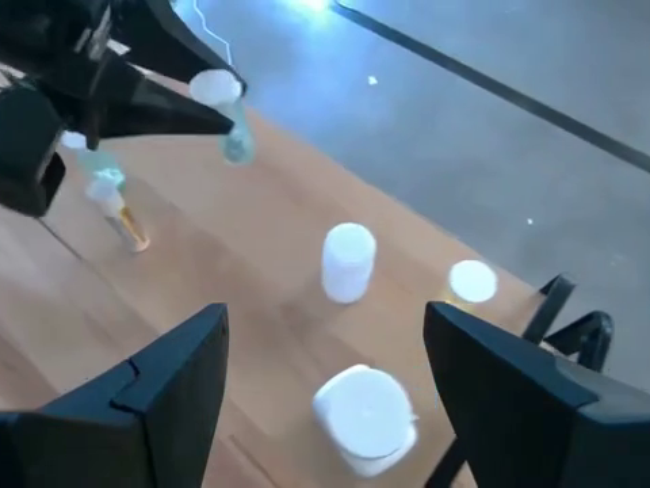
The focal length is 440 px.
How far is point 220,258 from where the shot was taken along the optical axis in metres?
0.334

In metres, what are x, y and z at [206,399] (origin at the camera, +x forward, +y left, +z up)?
(0.083, 0.023, -0.030)

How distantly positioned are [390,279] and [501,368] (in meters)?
0.255

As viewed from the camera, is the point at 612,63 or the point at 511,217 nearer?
the point at 511,217

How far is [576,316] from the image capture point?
1.364 meters

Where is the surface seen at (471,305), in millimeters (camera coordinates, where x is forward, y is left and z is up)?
(264, -85, -36)

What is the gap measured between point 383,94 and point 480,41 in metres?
0.539

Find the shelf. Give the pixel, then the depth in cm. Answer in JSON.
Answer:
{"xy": [255, 271], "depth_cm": 33.1}

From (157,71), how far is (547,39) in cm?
213.6

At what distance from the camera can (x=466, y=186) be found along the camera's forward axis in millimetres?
1577

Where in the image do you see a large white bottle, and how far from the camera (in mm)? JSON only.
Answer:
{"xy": [366, 410], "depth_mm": 203}

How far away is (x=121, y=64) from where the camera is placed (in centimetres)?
22.2

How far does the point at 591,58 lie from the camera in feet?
6.271

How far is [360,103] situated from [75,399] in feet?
5.895

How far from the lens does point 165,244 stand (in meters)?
0.337

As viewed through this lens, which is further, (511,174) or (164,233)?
(511,174)

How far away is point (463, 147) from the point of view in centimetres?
166.4

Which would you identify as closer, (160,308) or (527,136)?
(160,308)

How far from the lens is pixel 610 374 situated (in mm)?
1274
